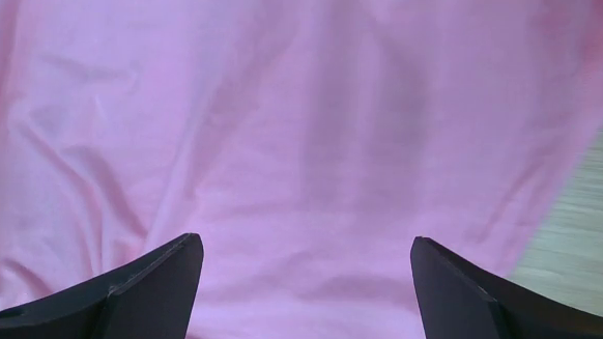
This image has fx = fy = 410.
### Measure the gap from the fingertips to the pink cloth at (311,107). [m] Number only.
0.125

